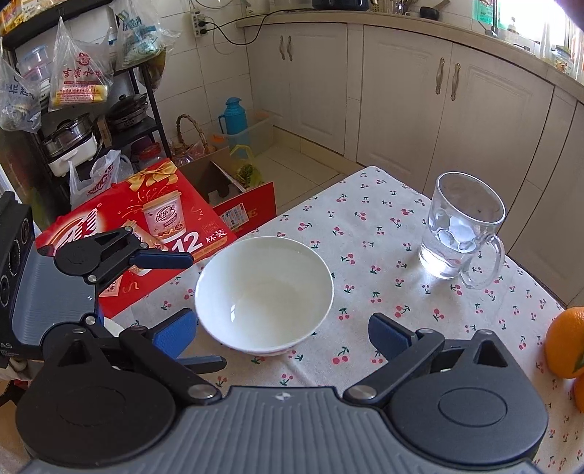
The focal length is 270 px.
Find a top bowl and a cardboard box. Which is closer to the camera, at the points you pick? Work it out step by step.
Top bowl: pixel (264, 293), depth ≈ 26.2 cm
Cardboard box: pixel (211, 173), depth ≈ 92.8 cm
Comparison: 26.2 < 92.8
Closer: top bowl
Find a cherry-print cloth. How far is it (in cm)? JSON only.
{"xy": [365, 224], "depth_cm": 32.9}
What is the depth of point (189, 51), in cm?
115.1
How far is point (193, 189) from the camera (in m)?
0.45
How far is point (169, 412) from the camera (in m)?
0.04
